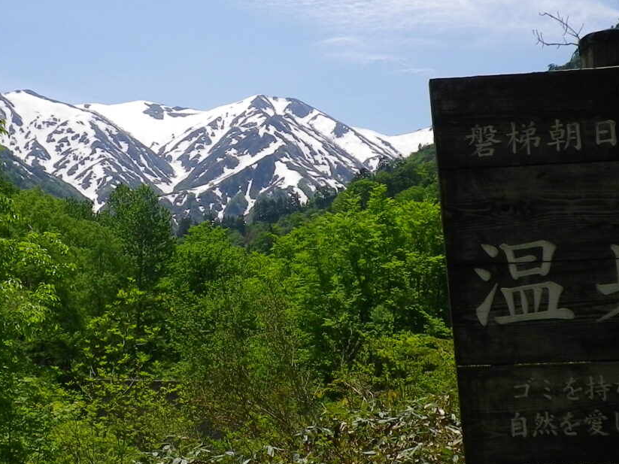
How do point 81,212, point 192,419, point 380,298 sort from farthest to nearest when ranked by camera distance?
1. point 81,212
2. point 380,298
3. point 192,419

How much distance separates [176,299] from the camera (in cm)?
2820

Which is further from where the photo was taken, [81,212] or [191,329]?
[81,212]

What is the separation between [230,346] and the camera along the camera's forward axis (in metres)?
14.2

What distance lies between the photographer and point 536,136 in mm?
2657

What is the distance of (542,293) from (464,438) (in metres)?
0.55

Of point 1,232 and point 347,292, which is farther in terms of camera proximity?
point 347,292

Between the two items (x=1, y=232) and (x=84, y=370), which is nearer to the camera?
(x=1, y=232)

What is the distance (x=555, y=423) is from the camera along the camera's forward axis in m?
2.60

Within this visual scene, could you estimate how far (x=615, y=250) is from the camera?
2611 millimetres

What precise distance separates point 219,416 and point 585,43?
35.0 ft

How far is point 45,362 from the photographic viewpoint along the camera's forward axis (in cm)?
3038

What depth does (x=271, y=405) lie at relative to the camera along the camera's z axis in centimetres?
1225

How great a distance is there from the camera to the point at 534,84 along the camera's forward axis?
8.72ft

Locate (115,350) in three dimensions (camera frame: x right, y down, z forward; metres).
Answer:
(-5.83, 3.53, 22.85)

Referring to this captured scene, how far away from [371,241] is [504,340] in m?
28.9

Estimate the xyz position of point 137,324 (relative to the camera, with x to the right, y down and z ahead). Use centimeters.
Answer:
(-652, 345, 2879)

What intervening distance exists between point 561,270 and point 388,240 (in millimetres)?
29413

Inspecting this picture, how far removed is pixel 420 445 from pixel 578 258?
6839 mm

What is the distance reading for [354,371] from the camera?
13655mm

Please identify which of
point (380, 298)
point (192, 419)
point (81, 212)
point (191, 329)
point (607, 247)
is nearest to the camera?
point (607, 247)

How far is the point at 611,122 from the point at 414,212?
29.4 metres

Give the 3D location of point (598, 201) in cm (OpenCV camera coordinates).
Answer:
(95, -10, 264)
